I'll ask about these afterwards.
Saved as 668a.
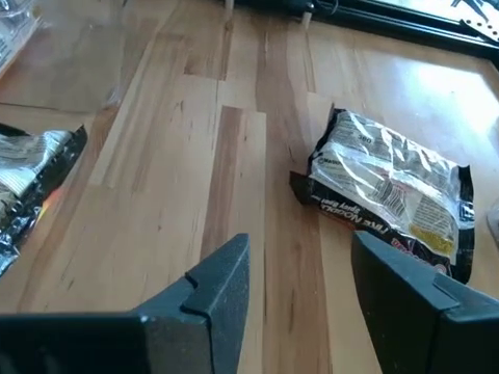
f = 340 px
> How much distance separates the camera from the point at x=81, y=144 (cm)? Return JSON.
{"result_cm": 25.7}
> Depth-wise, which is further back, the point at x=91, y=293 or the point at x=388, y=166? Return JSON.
{"result": "point at x=388, y=166"}
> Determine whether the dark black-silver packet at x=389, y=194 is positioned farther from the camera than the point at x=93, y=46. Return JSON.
{"result": false}
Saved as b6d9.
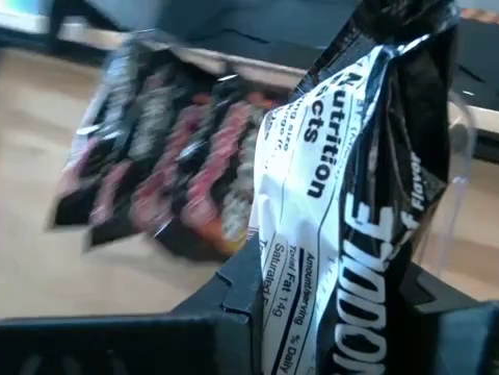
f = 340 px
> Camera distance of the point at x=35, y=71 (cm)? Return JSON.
{"result_cm": 43.0}
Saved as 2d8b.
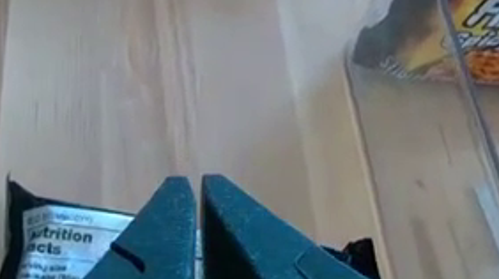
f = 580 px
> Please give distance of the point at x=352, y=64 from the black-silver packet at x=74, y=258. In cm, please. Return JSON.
{"result_cm": 17.1}
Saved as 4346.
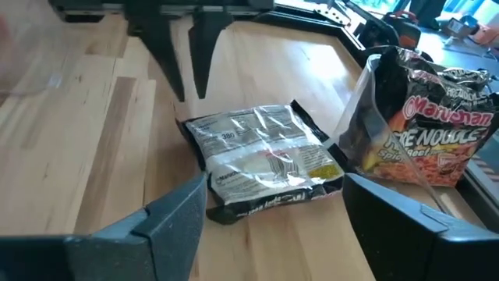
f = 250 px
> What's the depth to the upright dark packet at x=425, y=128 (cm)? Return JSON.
{"result_cm": 25.1}
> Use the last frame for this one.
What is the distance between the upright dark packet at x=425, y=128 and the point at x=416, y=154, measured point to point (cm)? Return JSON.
{"result_cm": 3.0}
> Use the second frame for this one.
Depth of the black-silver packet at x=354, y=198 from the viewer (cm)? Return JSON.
{"result_cm": 6.3}
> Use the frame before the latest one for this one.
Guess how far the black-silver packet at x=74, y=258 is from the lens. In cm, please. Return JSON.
{"result_cm": 19.0}
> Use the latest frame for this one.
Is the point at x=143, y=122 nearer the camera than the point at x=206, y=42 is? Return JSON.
{"result": false}
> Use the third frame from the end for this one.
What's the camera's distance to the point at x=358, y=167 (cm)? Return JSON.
{"result_cm": 6.3}
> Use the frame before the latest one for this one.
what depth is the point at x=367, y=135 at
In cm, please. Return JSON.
{"result_cm": 28.1}
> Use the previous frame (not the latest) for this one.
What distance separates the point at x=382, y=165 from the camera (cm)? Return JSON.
{"result_cm": 27.6}
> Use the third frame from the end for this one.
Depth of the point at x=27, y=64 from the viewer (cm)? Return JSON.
{"result_cm": 43.6}
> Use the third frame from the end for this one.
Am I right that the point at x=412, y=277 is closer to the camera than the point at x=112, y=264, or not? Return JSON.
{"result": true}
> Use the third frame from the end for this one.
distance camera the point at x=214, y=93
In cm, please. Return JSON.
{"result_cm": 24.5}
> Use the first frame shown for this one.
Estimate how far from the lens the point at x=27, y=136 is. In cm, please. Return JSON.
{"result_cm": 24.4}
